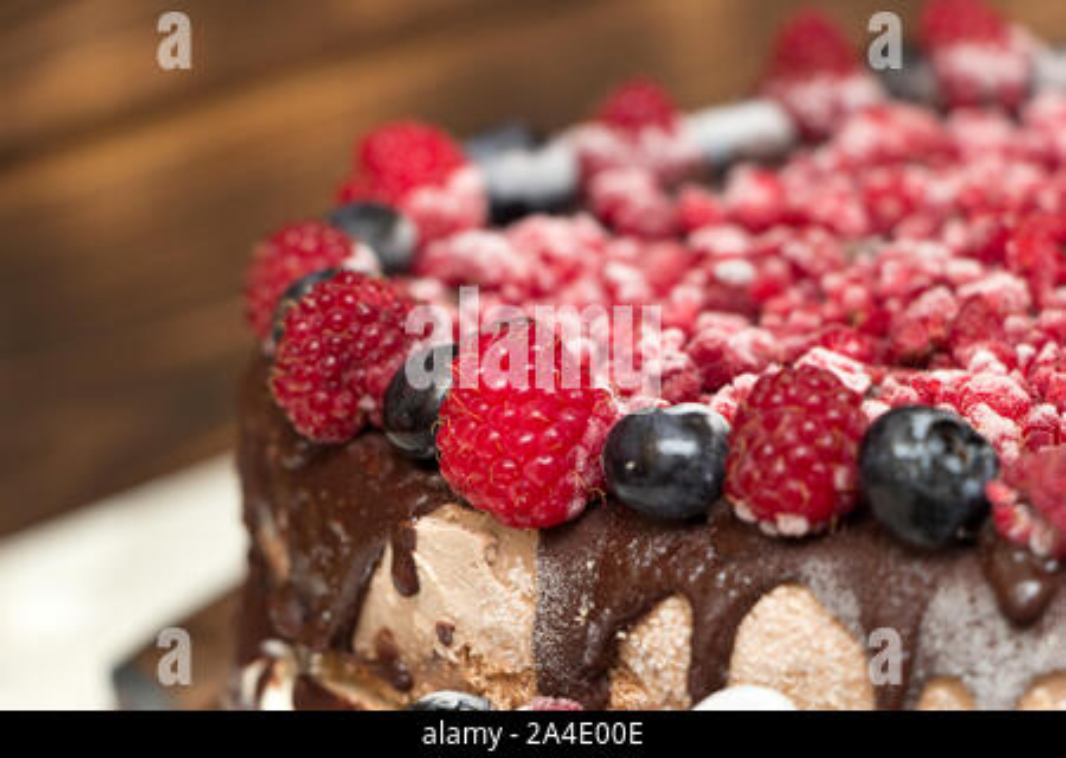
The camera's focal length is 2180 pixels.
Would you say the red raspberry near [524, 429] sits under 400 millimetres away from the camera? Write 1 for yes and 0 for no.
1
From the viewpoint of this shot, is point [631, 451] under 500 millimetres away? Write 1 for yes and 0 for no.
1
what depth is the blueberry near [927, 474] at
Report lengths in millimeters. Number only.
228
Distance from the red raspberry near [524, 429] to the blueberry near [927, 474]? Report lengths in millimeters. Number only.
45
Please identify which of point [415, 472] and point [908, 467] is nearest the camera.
point [908, 467]
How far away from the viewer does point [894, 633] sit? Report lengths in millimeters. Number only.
235
